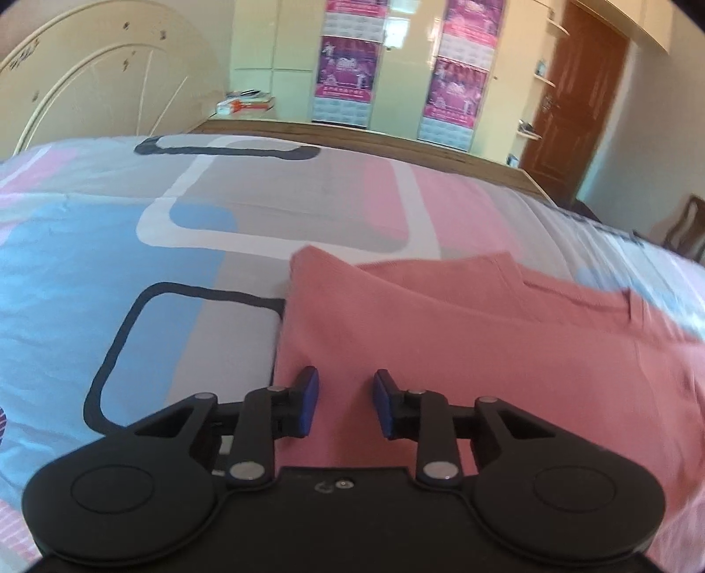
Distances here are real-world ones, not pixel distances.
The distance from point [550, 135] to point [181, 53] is 298.9 cm.
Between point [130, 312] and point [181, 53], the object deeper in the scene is point [181, 53].
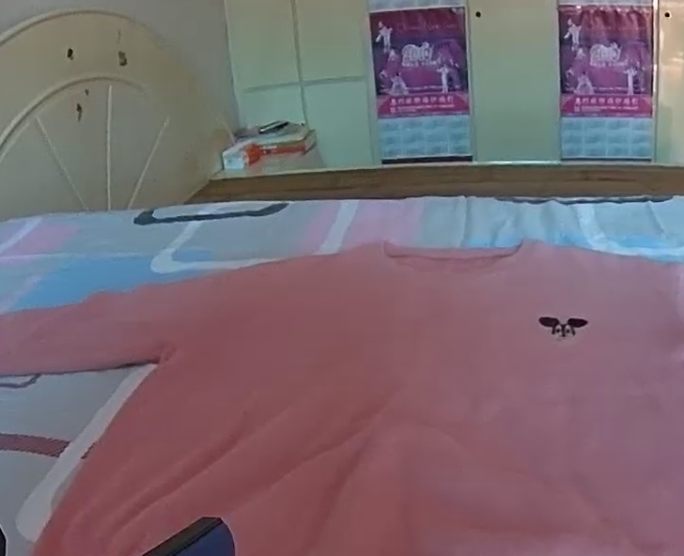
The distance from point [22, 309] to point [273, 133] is 219.1 cm.
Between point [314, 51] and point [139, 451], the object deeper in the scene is point [314, 51].
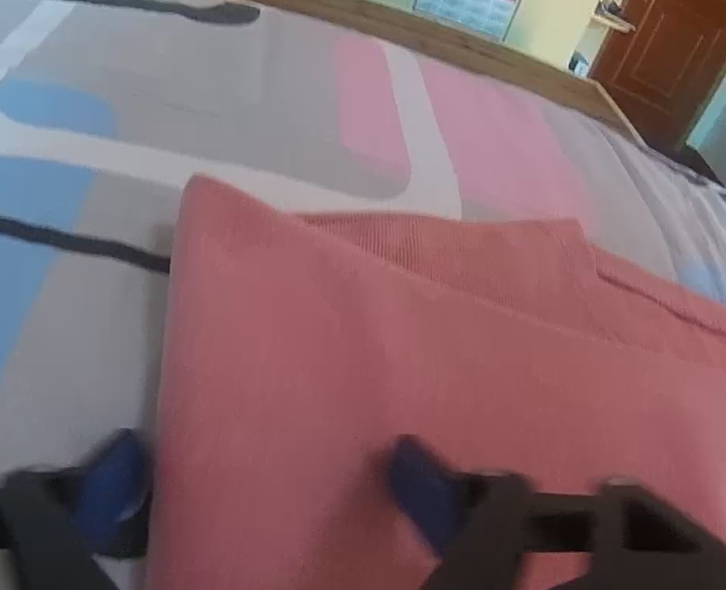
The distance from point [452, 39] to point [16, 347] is 177.7 cm.
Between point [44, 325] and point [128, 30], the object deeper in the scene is point [128, 30].
